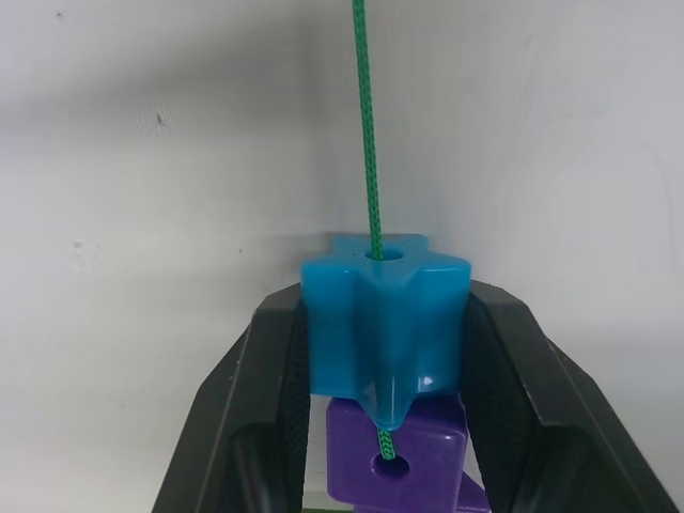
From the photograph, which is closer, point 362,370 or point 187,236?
point 362,370

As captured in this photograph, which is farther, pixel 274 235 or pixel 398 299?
pixel 274 235

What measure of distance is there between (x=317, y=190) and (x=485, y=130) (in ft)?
0.126

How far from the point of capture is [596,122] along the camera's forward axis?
0.275 ft

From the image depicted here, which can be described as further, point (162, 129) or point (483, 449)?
point (162, 129)

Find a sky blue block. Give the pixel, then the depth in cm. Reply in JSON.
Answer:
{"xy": [385, 322], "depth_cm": 7.4}

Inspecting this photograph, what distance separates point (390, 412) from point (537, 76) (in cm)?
7.1

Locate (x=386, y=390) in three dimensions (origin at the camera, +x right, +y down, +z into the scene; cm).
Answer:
(0.8, 2.5, 7.7)

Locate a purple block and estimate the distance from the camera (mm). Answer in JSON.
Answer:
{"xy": [400, 464], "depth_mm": 94}

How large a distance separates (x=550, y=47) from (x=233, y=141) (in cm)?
6.9

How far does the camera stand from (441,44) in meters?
0.082

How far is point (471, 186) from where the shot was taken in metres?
0.091

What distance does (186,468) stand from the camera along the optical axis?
0.056 meters

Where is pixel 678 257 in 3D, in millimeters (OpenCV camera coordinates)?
(74, 0, 90)

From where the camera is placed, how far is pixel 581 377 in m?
0.063

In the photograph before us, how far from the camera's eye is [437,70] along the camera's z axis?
8.4 cm

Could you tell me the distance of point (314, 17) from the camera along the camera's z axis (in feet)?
0.269

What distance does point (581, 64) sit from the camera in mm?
81

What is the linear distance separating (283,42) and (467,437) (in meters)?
0.089
